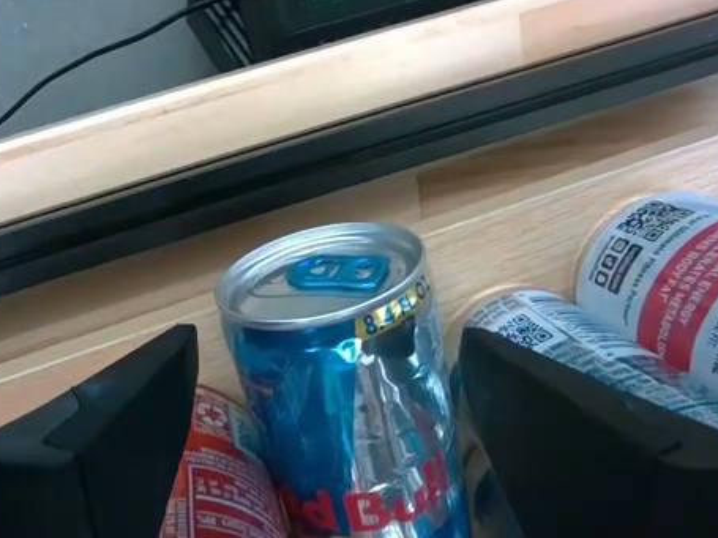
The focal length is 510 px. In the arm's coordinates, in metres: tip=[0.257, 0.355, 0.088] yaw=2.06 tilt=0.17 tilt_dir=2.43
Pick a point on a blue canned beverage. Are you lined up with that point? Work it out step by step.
Blue canned beverage: at (327, 302)
Where the gripper would land: (331, 348)
Gap right in the picture ≈ 0.000 m
Gap up in the picture ≈ 0.009 m
Picture right, in the arm's axes = (cos(yaw), sin(yaw)) = (cos(2.06), sin(2.06)) = (-0.470, 0.883)
Picture up, in the arm's axes = (-sin(yaw), cos(yaw)) = (-0.883, -0.470)
Move = gap right * picture right + gap up * picture up = 0.000 * (-0.470, 0.883) + 0.009 * (-0.883, -0.470) = (-0.008, -0.004) m
New position = tip + move = (0.257, 0.355) + (-0.008, -0.004) = (0.249, 0.351) m
Length of the move = sqrt((-0.008)^2 + (-0.004)^2) = 0.009 m
Lined up (within 0.02 m)? 0.009 < 0.02, so yes
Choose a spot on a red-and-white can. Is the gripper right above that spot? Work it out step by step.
Red-and-white can: at (680, 272)
Where the gripper would land: (331, 348)
Gap right in the picture ≈ 0.099 m
Gap up in the picture ≈ 0.007 m
Picture right, in the arm's axes = (cos(yaw), sin(yaw)) = (cos(2.06), sin(2.06)) = (-0.470, 0.883)
Picture up, in the arm's axes = (-sin(yaw), cos(yaw)) = (-0.883, -0.470)
Move = gap right * picture right + gap up * picture up = 0.099 * (-0.470, 0.883) + 0.007 * (-0.883, -0.470) = (-0.053, 0.084) m
New position = tip + move = (0.257, 0.355) + (-0.053, 0.084) = (0.204, 0.439) m
Length of the move = sqrt((-0.053)^2 + 0.084^2) = 0.099 m
Lined up (within 0.02 m)? 0.099 >= 0.02, so no
